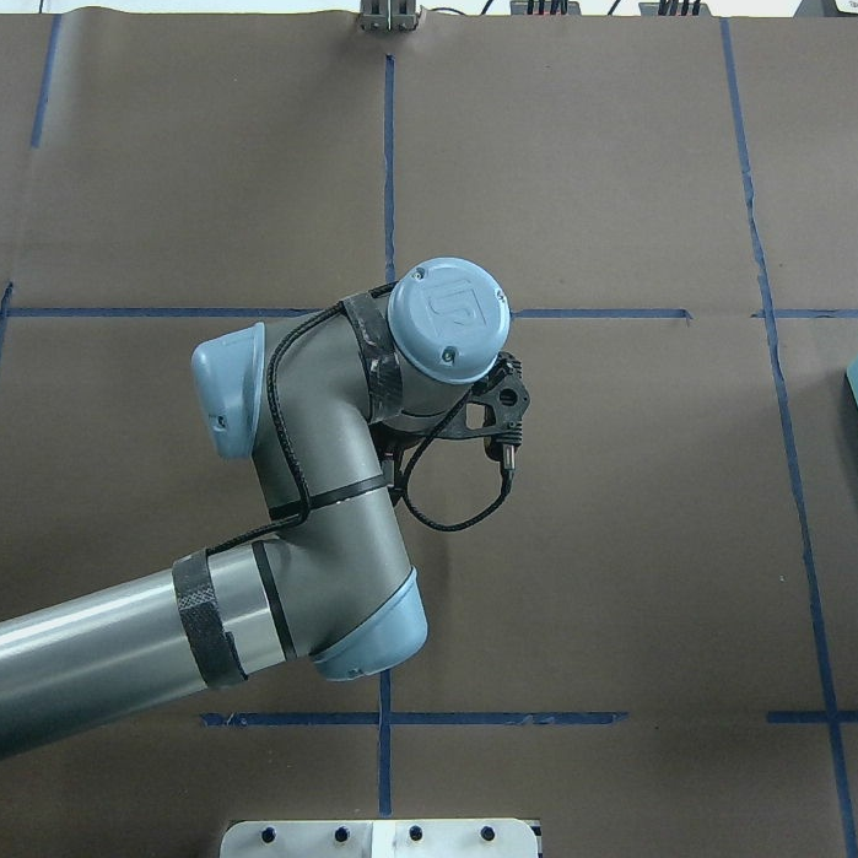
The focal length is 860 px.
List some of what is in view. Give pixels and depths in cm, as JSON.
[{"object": "white pedestal column base", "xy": [453, 837], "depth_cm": 71.0}, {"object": "black power strip", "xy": [681, 3], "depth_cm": 112.8}, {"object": "aluminium frame post", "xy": [387, 1], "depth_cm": 98.8}]
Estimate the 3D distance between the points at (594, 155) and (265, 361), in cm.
61.8
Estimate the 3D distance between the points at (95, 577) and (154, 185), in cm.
43.3
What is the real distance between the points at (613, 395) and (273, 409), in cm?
45.9
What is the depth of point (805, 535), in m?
0.820
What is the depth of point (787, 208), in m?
0.943
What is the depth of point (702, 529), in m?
0.822
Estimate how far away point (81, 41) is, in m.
1.021
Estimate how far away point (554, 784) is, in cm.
73.7
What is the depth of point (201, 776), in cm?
73.8
